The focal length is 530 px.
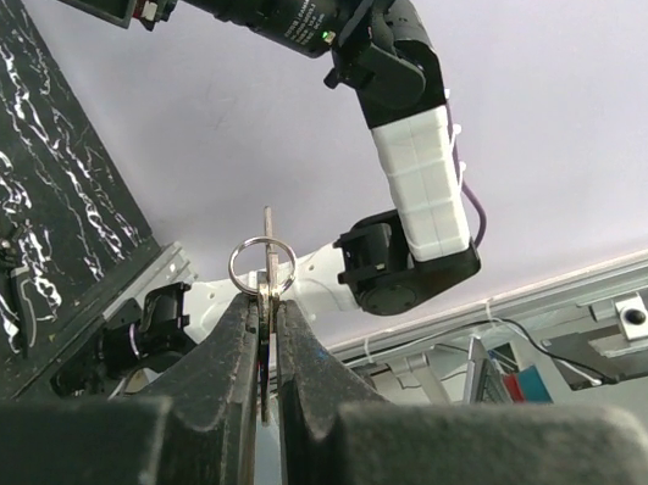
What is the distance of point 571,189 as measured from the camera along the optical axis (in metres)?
0.790

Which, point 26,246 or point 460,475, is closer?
point 460,475

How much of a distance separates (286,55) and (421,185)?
0.413 metres

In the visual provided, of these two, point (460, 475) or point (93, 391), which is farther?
point (93, 391)

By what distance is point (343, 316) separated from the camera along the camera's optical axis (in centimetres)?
92.5

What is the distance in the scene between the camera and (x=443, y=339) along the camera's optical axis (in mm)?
888

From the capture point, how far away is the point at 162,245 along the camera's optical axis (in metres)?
0.902

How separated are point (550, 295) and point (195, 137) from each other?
603 millimetres

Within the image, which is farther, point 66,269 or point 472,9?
point 472,9

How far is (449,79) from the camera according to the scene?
0.742 metres

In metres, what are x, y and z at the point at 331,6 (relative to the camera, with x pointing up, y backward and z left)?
(0.145, -0.324, -0.004)

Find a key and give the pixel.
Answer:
(266, 250)

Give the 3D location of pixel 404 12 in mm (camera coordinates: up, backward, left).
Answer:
(154, -358, -53)

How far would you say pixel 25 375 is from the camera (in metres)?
0.532

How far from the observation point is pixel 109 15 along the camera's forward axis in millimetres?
255

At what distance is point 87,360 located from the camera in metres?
0.618

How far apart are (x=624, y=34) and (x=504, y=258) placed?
34.0cm

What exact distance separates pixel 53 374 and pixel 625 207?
0.794 metres
